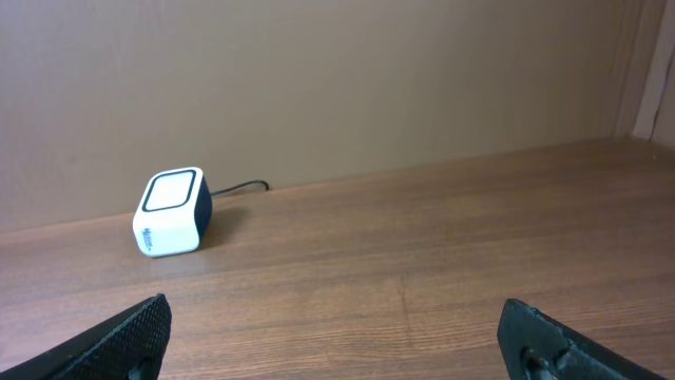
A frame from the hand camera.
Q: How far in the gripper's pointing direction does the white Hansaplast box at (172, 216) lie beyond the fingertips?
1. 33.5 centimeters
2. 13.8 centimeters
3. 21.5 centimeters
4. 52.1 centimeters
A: 1
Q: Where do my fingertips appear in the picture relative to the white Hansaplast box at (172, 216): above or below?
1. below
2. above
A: 1
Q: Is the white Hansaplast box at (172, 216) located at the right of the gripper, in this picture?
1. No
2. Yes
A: 1
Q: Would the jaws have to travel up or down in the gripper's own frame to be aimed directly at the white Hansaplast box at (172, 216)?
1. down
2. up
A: 1
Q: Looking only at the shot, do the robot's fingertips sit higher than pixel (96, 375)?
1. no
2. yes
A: 2
